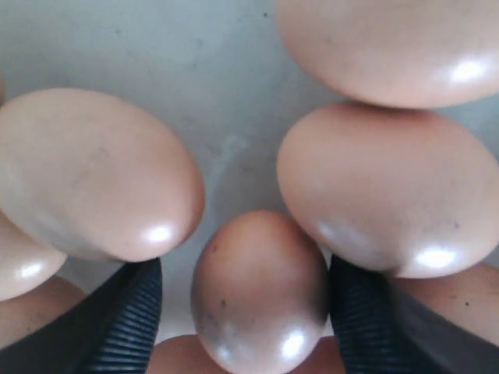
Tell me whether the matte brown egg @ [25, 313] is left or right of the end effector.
The answer is left.
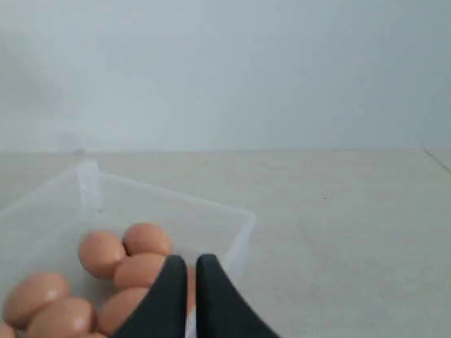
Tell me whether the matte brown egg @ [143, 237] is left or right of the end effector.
The answer is left.
